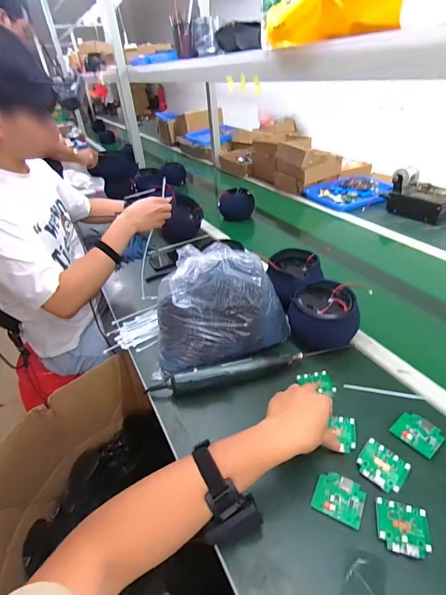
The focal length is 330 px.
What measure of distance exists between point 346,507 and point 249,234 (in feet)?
3.707

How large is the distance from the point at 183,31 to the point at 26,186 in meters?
0.771

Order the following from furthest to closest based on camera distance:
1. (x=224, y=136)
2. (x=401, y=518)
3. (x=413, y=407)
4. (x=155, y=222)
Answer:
(x=224, y=136)
(x=155, y=222)
(x=413, y=407)
(x=401, y=518)

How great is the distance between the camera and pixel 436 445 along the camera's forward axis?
0.483 m

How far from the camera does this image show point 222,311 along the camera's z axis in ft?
1.929

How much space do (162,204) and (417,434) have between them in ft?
2.465

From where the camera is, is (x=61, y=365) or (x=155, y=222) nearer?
(x=155, y=222)

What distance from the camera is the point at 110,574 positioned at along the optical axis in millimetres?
313

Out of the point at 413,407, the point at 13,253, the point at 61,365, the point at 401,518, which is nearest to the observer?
the point at 401,518

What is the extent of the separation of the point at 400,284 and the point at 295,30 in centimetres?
55.3

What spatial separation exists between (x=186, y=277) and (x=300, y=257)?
0.319 metres

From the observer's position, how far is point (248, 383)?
631 millimetres

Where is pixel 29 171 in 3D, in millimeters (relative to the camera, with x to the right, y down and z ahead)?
(-526, -342, 897)

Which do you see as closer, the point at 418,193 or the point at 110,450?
the point at 110,450

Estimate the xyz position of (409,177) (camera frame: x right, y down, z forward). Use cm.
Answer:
(65.3, -42.0, 115.9)

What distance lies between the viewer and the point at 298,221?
4.522 ft

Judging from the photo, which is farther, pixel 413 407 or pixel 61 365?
pixel 61 365

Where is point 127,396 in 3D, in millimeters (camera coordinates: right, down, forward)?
(-273, 283, 947)

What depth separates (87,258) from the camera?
811 millimetres

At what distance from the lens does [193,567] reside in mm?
802

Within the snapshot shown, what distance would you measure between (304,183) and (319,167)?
0.110 meters

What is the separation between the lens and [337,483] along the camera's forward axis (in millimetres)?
450

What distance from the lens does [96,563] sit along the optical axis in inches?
12.31
